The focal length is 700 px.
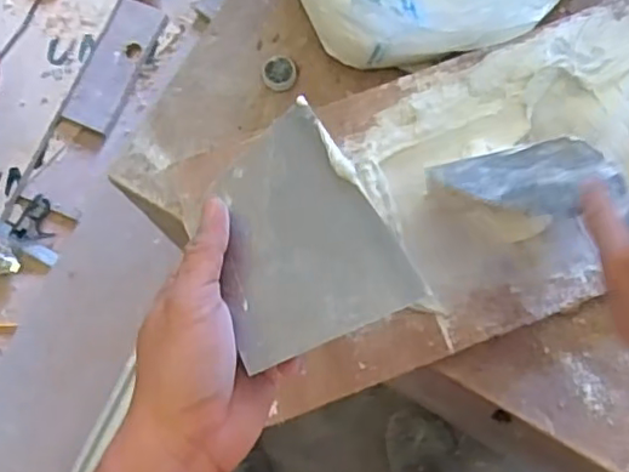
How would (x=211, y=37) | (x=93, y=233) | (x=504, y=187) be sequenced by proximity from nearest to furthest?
(x=504, y=187), (x=211, y=37), (x=93, y=233)

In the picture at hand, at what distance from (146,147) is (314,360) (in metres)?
0.242

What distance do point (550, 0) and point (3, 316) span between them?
1.216 meters

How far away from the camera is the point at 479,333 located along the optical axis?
1.838ft

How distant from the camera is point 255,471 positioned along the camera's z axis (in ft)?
4.485

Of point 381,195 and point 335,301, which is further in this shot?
point 381,195

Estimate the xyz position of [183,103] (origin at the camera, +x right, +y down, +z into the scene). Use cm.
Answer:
(-11.7, -11.8, 63.0)

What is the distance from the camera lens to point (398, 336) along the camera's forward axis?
56.2 cm

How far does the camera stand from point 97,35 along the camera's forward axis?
146.9 centimetres

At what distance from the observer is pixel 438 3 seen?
0.464m

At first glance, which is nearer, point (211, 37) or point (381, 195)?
point (381, 195)

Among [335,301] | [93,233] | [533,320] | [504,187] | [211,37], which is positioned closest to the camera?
[335,301]

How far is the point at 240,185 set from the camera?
40.5 cm

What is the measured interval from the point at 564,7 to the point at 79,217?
39.26 inches

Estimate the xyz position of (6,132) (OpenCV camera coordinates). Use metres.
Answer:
(-0.623, -0.208, 1.423)

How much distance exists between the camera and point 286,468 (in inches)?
54.56

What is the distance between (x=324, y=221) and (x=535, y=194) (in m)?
0.193

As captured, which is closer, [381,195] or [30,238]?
[381,195]

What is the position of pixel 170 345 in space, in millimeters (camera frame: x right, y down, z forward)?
(-71, 54, 346)

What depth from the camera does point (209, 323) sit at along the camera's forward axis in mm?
353

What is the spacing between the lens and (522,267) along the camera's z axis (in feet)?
1.882

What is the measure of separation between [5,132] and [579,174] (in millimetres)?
1228

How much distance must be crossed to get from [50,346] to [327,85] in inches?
38.26
